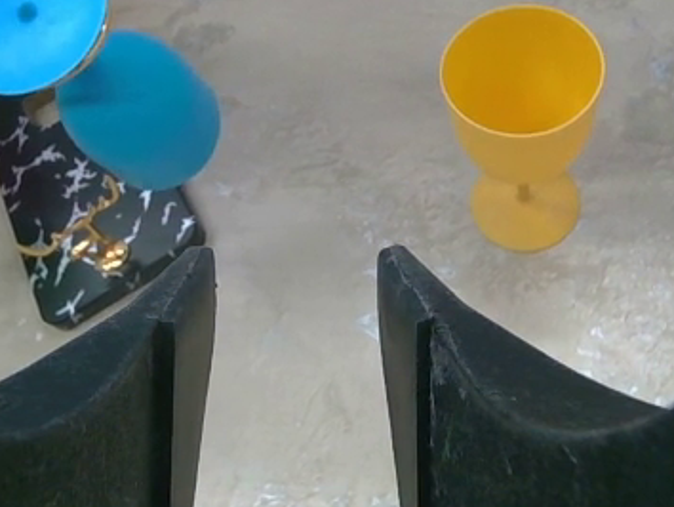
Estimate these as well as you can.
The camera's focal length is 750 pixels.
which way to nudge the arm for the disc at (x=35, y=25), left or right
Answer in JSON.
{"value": "left"}

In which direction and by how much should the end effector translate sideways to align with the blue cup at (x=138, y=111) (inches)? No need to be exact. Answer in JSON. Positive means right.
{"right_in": -3}

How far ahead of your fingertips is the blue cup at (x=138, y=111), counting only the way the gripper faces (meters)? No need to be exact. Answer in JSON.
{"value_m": 0.19}

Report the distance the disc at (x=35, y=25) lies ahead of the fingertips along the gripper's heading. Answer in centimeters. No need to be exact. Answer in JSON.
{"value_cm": 17}

